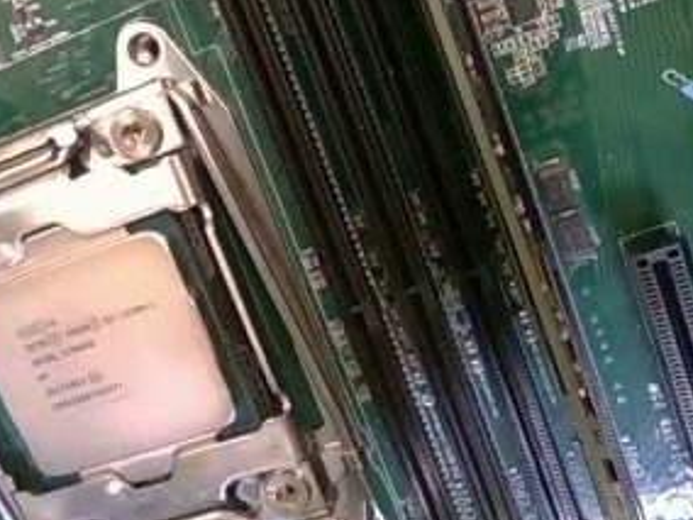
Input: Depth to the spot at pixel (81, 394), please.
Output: The spot at pixel (81, 394) sits about 17.1 cm away.
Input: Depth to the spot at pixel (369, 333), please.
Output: The spot at pixel (369, 333) sits about 16.6 cm away.
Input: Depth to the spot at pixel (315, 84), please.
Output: The spot at pixel (315, 84) sits about 15.6 cm away.
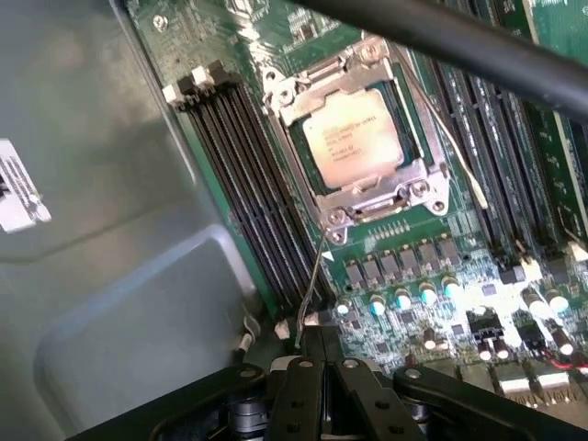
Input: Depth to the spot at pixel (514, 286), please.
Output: The spot at pixel (514, 286) sits about 18.7 cm away.
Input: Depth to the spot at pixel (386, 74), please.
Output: The spot at pixel (386, 74) sits about 16.7 cm away.
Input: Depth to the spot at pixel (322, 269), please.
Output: The spot at pixel (322, 269) sits about 21.6 cm away.
